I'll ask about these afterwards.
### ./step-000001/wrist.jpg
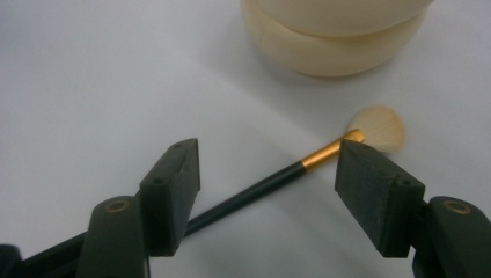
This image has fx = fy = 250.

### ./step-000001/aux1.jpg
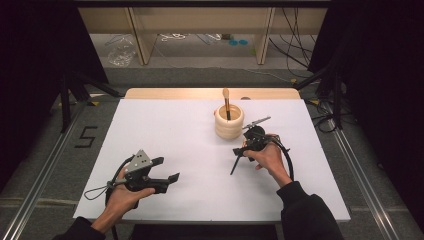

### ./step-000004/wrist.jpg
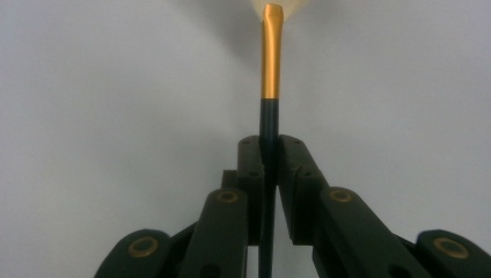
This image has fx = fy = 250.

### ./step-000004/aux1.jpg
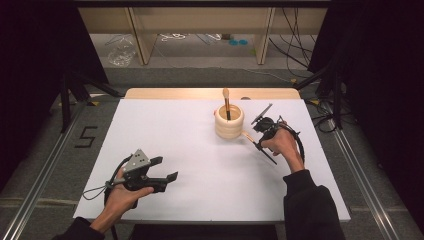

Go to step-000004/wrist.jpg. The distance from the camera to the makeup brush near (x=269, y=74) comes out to 8 cm.
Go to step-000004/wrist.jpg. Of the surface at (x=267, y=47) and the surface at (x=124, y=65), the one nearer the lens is the surface at (x=267, y=47).
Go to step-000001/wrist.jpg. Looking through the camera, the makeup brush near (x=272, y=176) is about 13 cm away.
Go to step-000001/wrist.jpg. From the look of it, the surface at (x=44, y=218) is 14 cm from the camera.
